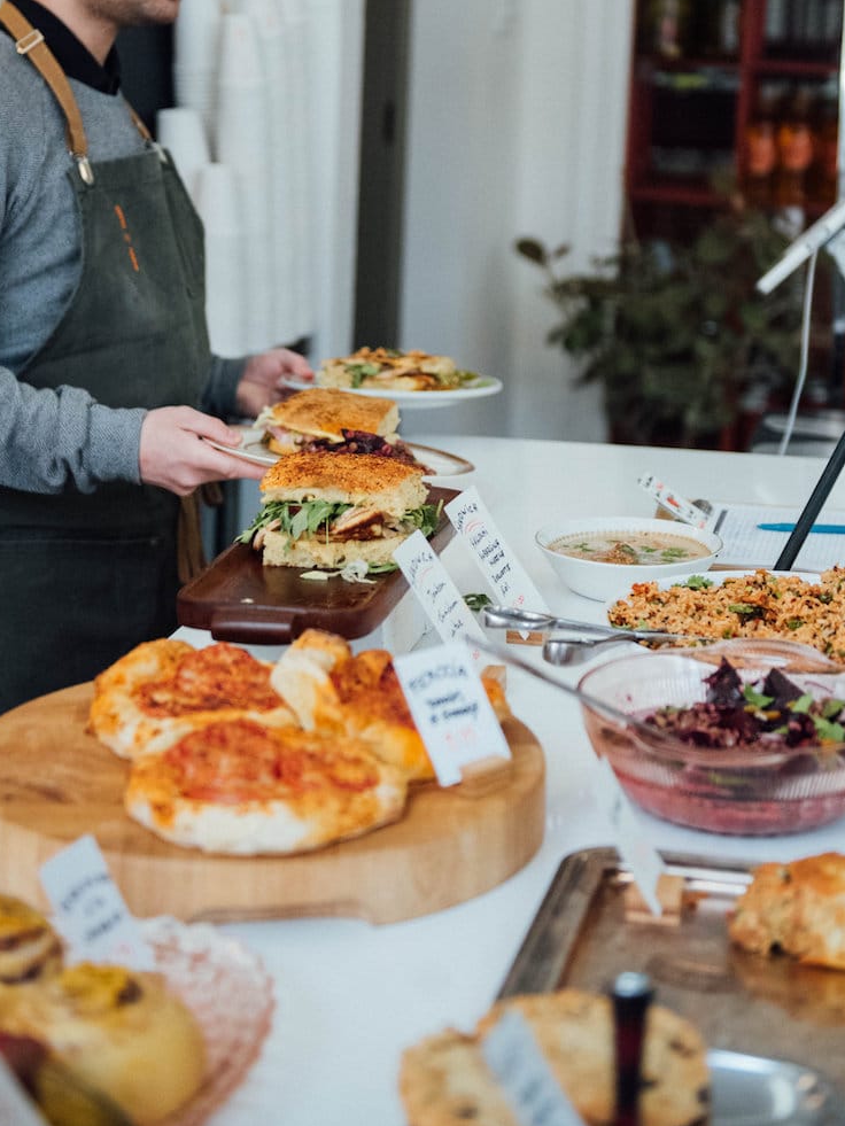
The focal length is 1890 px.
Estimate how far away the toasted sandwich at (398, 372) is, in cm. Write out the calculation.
Endpoints: (318, 370), (479, 377)
Real size ≈ 23.3 cm
Size in the image = √((479 - 318)² + (377 - 370)²) = 161 px
Distance = focal length · real size / size in the image = 1890 · 23.3 / 161 = 273.5 cm
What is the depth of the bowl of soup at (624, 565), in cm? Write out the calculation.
Endpoints: (564, 586), (710, 540)
Real size ≈ 16.8 cm
Size in the image = √((710 - 564)² + (586 - 540)²) = 153 px
Distance = focal length · real size / size in the image = 1890 · 16.8 / 153 = 207.5 cm
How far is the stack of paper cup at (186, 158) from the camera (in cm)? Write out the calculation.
Endpoints: (163, 110), (195, 204)
Real size ≈ 18.4 cm
Size in the image = √((195 - 163)² + (204 - 110)²) = 99 px
Distance = focal length · real size / size in the image = 1890 · 18.4 / 99 = 351.3 cm
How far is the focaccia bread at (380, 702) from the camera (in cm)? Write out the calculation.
Endpoints: (271, 682), (503, 745)
Real size ≈ 17.3 cm
Size in the image = √((503 - 271)² + (745 - 682)²) = 240 px
Distance = focal length · real size / size in the image = 1890 · 17.3 / 240 = 136.2 cm
